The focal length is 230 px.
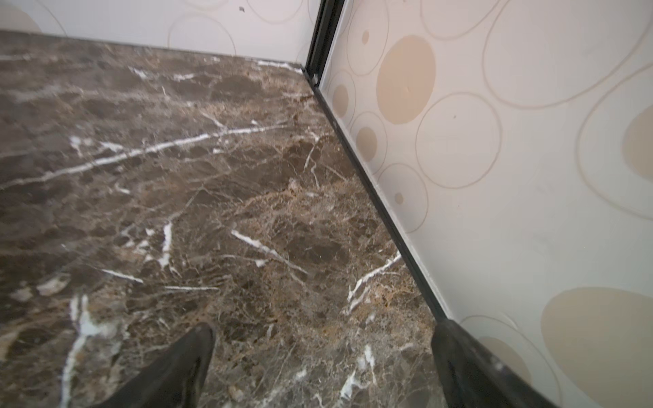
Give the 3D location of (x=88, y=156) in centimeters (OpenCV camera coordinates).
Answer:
(-22.9, -4.2, 22.1)

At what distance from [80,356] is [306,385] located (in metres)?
0.155

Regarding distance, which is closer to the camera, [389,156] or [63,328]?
[63,328]

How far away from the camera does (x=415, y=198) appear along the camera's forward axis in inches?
13.15

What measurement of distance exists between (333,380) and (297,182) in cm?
19.2

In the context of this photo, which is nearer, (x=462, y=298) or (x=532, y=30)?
(x=532, y=30)

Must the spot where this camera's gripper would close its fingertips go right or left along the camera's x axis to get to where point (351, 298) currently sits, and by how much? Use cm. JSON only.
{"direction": "right", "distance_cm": 2.6}

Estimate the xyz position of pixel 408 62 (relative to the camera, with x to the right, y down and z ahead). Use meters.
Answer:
(0.114, -0.179, 0.311)

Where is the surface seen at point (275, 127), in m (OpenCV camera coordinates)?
(-0.071, -0.100, 0.326)

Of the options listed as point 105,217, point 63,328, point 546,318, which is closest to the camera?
point 63,328

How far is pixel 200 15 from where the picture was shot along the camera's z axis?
359 mm

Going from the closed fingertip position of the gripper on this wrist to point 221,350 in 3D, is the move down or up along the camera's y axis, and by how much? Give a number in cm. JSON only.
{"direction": "down", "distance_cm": 5.5}

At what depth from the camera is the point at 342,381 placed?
189 mm

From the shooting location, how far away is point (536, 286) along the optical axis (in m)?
0.225

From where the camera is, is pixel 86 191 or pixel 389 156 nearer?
pixel 86 191

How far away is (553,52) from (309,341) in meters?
0.309

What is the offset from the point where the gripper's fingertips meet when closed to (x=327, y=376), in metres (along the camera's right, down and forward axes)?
(0.001, 0.083, 0.093)

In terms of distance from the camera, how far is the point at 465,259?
11.18 inches

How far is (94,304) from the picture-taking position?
16.6cm

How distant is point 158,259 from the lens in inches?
7.63

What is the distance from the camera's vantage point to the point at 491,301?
0.264 metres

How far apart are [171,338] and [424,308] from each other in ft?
0.777

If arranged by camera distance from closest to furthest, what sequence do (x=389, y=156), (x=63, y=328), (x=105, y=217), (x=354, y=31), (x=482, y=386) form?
1. (x=482, y=386)
2. (x=63, y=328)
3. (x=105, y=217)
4. (x=389, y=156)
5. (x=354, y=31)

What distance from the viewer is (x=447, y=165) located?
0.286 metres

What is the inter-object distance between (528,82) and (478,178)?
0.092m

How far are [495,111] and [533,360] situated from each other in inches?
9.56

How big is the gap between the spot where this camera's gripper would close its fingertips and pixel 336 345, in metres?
0.126
